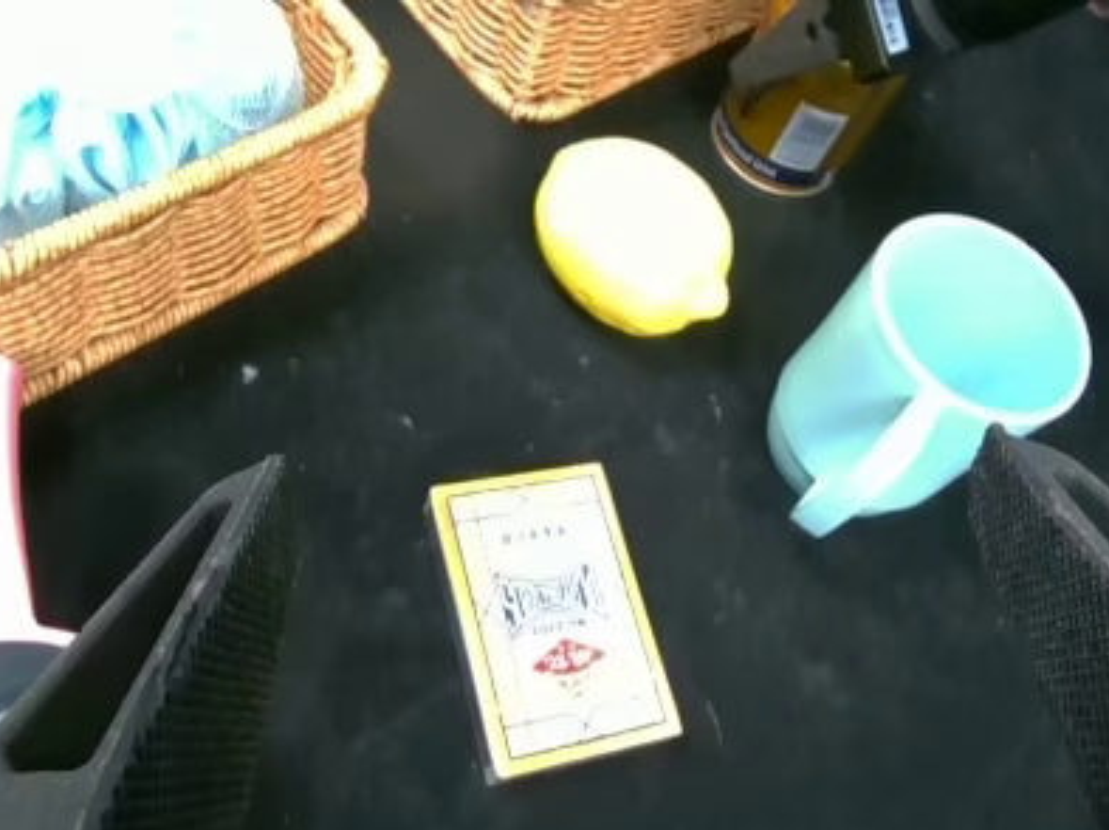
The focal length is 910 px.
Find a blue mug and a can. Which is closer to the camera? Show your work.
Blue mug: at (958, 351), depth ≈ 33.4 cm
Can: at (794, 125), depth ≈ 39.6 cm
Depths: 33.4 < 39.6
Closer: blue mug
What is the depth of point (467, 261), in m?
0.369
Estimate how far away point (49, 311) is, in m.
0.272
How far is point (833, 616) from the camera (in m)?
0.339
